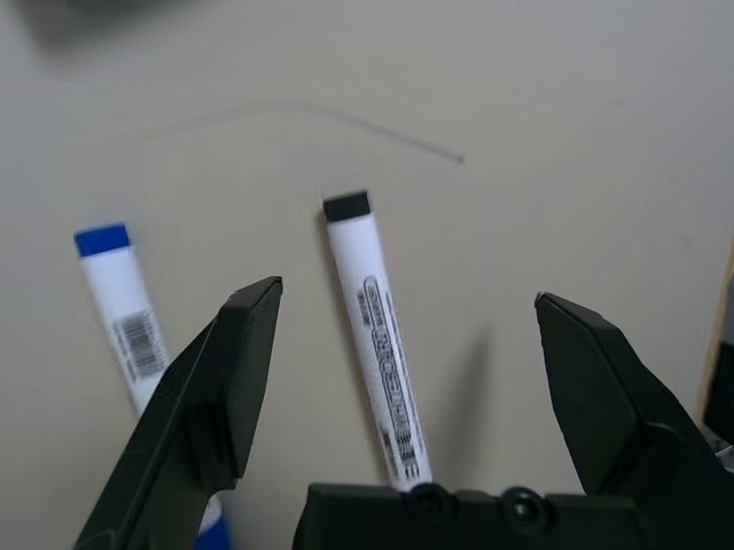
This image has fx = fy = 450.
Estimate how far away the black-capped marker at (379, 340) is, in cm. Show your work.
Actual size ≈ 1.5 cm
Opposite edges: (356, 346), (400, 336)
Size in the image = √((400 - 356)² + (346 - 336)²) = 45 px
Depth = focal length × actual size / size in the image = 450 × 1.5 / 45 = 15.0 cm
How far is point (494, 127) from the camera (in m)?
0.155
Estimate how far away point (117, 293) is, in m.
0.134
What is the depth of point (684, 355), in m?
0.176
